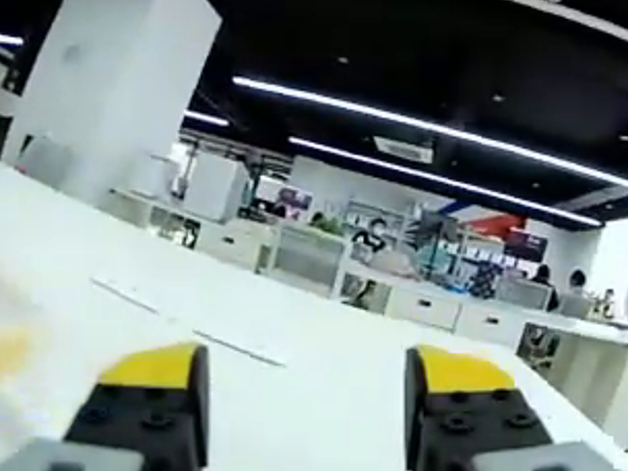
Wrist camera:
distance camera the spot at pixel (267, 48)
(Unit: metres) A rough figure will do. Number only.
4.23
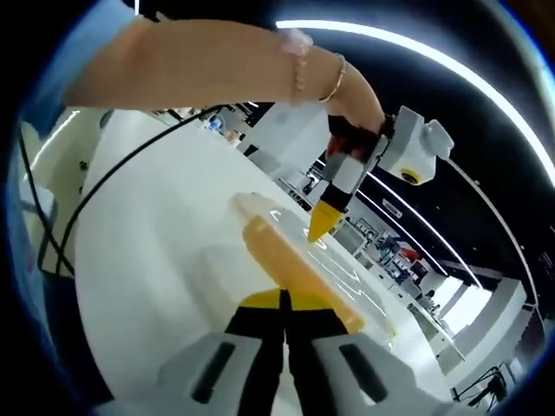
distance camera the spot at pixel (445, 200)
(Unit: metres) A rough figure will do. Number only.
2.72
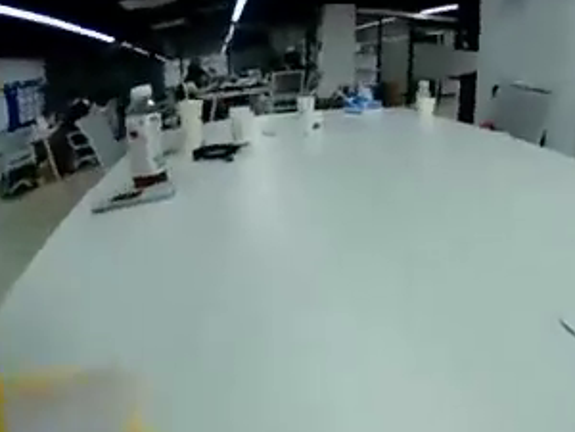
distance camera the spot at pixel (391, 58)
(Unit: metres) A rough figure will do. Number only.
5.80
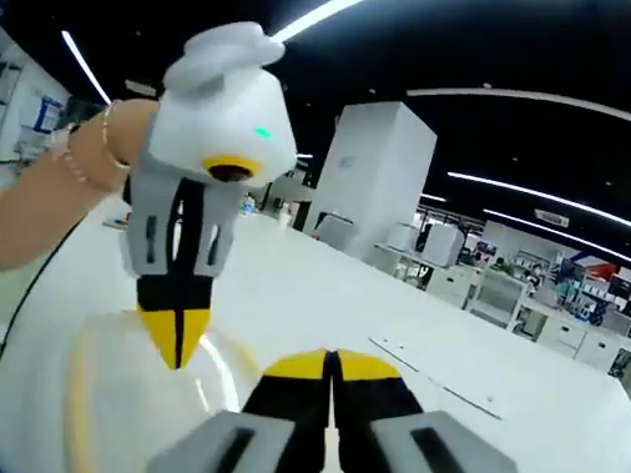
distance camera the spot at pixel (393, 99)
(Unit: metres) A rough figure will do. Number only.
3.12
